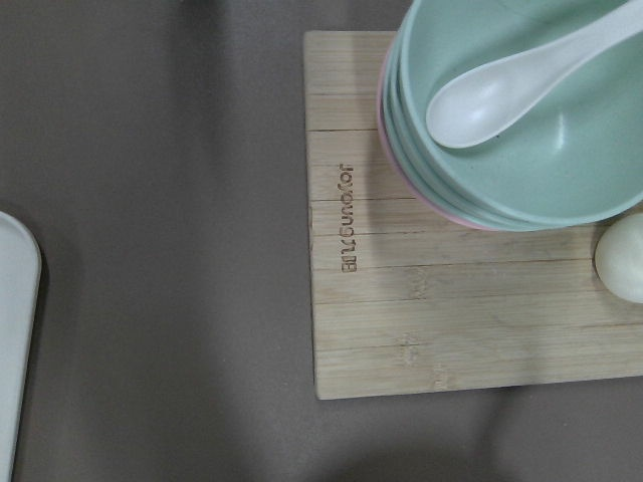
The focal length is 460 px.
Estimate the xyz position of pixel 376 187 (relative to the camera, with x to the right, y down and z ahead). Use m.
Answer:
(0.035, -0.034, 0.301)

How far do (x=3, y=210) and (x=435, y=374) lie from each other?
0.300 metres

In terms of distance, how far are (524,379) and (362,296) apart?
128 mm

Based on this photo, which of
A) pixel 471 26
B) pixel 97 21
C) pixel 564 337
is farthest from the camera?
pixel 564 337

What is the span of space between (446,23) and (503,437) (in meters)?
0.279

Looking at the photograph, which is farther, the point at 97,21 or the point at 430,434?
the point at 430,434

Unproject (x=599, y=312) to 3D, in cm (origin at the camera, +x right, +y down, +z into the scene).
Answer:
(19.1, 5.1, 32.1)

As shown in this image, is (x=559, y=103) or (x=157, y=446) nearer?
(x=559, y=103)

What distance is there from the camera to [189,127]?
0.303 m

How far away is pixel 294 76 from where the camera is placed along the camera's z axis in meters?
0.308

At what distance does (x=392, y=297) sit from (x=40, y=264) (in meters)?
0.227

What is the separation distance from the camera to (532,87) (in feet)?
0.773

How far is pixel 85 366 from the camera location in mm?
305

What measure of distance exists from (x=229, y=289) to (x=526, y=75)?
21.7cm

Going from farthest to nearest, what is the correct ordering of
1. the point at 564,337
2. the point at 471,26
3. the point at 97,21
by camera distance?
the point at 564,337 > the point at 97,21 > the point at 471,26

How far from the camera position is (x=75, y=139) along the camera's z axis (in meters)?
0.297

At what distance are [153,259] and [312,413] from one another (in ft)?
0.493

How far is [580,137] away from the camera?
0.248 meters

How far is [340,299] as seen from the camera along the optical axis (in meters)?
0.303

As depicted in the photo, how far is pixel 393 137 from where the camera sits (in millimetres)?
225

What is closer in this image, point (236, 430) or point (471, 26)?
point (471, 26)

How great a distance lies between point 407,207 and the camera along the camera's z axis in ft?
0.997

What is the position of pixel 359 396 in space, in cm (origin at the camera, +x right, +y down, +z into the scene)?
(2.4, 10.4, 30.7)
